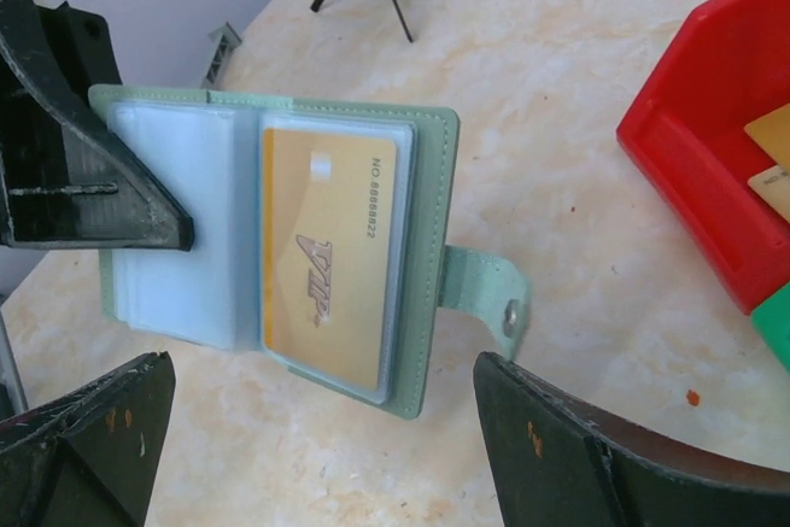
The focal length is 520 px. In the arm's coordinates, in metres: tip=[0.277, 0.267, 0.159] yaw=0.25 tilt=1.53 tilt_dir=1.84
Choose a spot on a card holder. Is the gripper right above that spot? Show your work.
Card holder: at (317, 274)
Where the gripper would land: (374, 411)
Offset right in the picture ≈ -0.004 m
Offset up in the picture ≈ 0.039 m
Picture right, in the arm's axes = (cos(yaw), sin(yaw)) = (cos(0.25), sin(0.25)) = (0.969, 0.247)
Picture up, in the arm's axes = (-sin(yaw), cos(yaw)) = (-0.247, 0.969)
Move = offset right × picture right + offset up × picture up = -0.004 × (0.969, 0.247) + 0.039 × (-0.247, 0.969) = (-0.014, 0.037) m
Goal = tip + move = (0.277, 0.267) + (-0.014, 0.037) = (0.263, 0.304) m
Distance to move = √((-0.014)² + 0.037²) = 0.040 m
Lined up (within 0.02 m)? 0.040 ≥ 0.02, so no
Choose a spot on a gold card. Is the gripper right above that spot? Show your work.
Gold card: at (328, 171)
Where the gripper would land: (374, 411)
Offset right in the picture ≈ 0.014 m, ignoring height (the point only appears left of the landing spot because of the viewpoint)
Offset up in the picture ≈ 0.057 m
Picture right, in the arm's axes = (cos(yaw), sin(yaw)) = (cos(0.25), sin(0.25)) = (0.969, 0.247)
Picture up, in the arm's axes = (-sin(yaw), cos(yaw)) = (-0.247, 0.969)
Move = offset right × picture right + offset up × picture up = 0.014 × (0.969, 0.247) + 0.057 × (-0.247, 0.969) = (-0.001, 0.059) m
Goal = tip + move = (0.277, 0.267) + (-0.001, 0.059) = (0.276, 0.326) m
Distance to move = √((-0.001)² + 0.059²) = 0.059 m
Lined up (within 0.02 m)? 0.059 ≥ 0.02, so no
